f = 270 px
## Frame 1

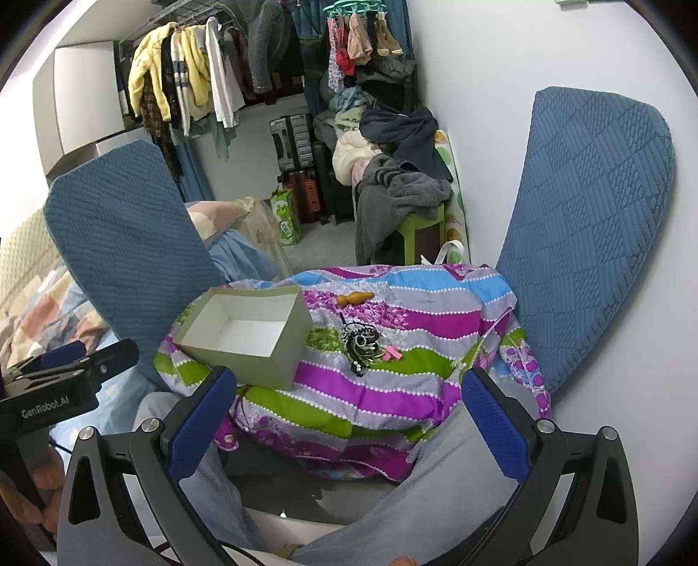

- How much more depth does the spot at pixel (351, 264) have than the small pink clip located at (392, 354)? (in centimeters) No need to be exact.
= 104
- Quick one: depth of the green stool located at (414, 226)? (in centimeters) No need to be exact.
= 94
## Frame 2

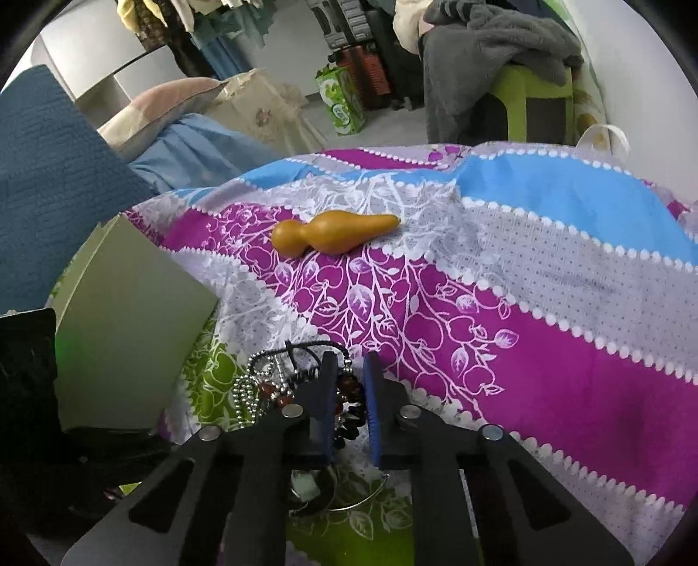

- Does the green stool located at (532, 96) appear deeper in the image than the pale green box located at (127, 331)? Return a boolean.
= true
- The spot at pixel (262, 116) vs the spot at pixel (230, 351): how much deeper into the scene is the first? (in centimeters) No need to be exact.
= 41
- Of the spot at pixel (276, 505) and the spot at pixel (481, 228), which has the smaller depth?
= spot at pixel (276, 505)
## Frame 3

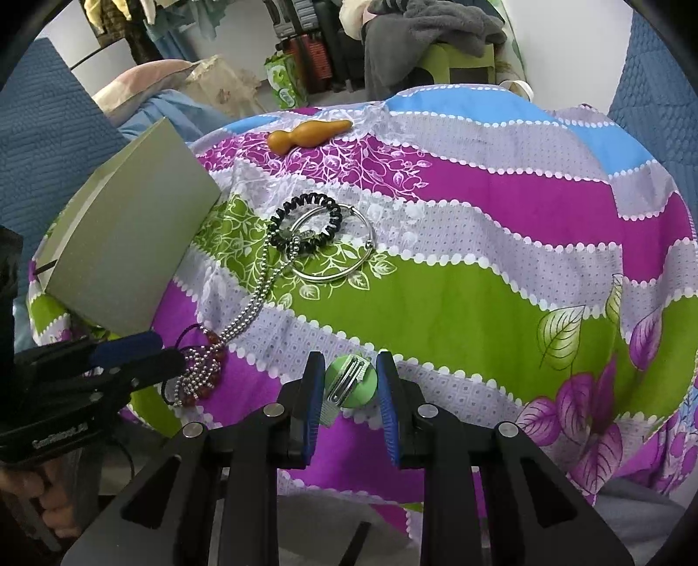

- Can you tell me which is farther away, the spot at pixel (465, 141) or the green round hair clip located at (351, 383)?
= spot at pixel (465, 141)
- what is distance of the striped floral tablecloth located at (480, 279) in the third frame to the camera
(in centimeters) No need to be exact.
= 14
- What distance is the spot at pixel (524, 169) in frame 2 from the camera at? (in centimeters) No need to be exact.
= 14
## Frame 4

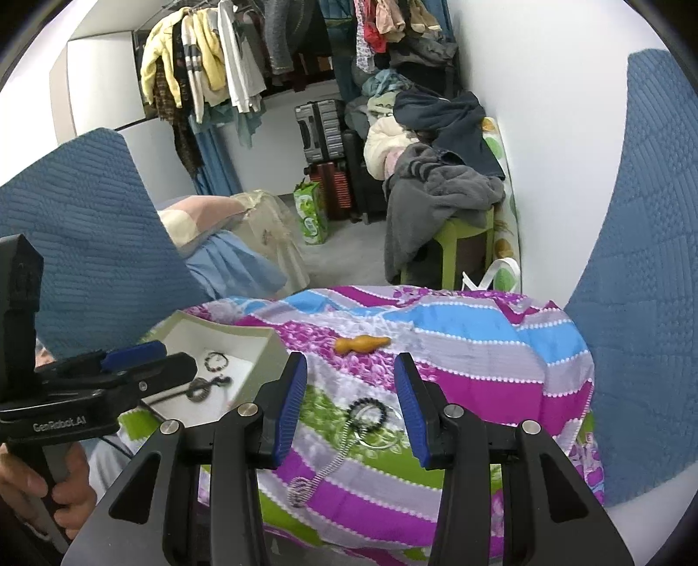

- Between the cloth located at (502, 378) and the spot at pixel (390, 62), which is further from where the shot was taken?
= spot at pixel (390, 62)
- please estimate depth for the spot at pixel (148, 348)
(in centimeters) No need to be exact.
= 17
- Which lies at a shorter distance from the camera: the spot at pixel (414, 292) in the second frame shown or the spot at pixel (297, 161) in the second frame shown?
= spot at pixel (414, 292) in the second frame shown
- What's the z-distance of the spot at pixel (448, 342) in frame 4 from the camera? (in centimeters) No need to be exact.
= 39
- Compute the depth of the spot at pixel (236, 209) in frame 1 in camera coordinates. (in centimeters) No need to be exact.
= 82
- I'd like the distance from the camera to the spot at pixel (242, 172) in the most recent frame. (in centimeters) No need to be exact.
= 232
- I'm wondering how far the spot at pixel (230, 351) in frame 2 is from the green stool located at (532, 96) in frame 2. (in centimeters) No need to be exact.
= 58
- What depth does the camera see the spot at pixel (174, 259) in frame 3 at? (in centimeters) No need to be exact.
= 21
